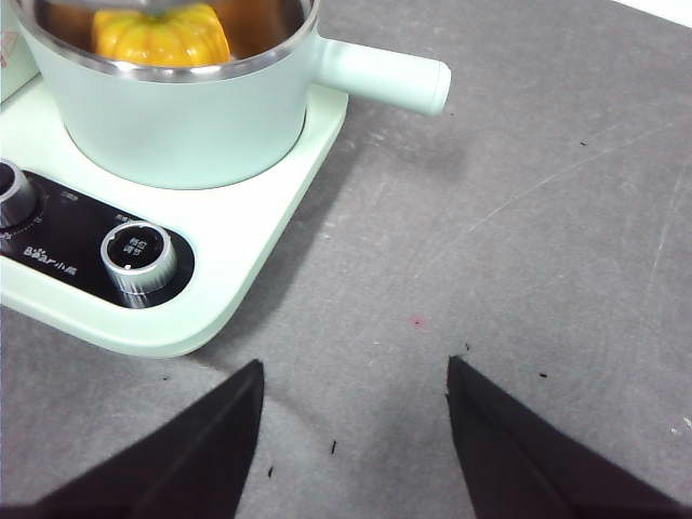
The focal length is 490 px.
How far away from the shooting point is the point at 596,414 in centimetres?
32.2

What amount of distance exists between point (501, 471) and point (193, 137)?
0.751 feet

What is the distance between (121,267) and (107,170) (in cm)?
8.1

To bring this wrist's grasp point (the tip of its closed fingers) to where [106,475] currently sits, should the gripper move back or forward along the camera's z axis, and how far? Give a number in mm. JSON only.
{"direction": "back", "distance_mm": 49}

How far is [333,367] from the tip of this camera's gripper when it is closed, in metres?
0.191

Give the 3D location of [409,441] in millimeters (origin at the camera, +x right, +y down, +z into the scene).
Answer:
(33, 110, 293)

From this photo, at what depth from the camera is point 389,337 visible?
0.326 meters

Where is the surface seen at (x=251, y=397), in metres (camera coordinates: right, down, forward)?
(-0.023, 0.031, 0.108)

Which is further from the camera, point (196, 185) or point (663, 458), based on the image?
point (663, 458)

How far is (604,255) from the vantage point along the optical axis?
1.295 ft

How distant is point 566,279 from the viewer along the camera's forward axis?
0.376 m

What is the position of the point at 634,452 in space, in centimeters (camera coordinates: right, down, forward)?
(17.9, 12.5, 31.3)

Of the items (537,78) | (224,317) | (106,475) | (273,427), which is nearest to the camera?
(106,475)

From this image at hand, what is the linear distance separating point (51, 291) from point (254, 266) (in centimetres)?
10.1

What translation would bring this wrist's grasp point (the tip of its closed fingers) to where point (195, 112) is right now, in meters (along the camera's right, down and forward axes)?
(-0.081, -0.103, 0.123)

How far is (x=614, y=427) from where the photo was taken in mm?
319

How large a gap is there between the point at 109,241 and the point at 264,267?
11.2 centimetres

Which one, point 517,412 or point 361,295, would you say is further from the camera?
point 361,295

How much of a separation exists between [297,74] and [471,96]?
25.5 centimetres

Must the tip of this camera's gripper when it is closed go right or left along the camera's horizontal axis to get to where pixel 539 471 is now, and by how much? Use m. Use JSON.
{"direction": "right", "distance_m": 0.027}

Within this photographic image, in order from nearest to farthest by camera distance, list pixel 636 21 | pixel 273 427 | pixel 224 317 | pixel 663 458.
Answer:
1. pixel 224 317
2. pixel 273 427
3. pixel 663 458
4. pixel 636 21

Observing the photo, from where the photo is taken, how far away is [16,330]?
287mm

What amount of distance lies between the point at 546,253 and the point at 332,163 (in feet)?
0.609

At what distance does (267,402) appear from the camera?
0.291 metres

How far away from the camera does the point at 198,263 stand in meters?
0.268

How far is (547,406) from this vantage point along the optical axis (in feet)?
1.049

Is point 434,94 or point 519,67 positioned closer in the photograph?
point 434,94
